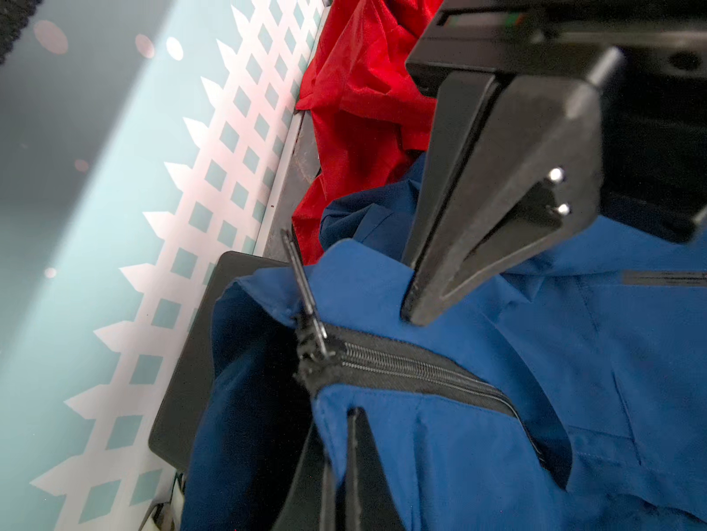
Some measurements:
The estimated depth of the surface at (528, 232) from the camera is 0.12 m.
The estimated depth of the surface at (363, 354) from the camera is 0.09 m.
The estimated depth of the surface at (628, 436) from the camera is 0.24 m.
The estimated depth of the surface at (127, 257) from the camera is 0.30 m.
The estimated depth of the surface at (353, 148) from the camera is 0.32 m.
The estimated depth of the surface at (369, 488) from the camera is 0.07 m.
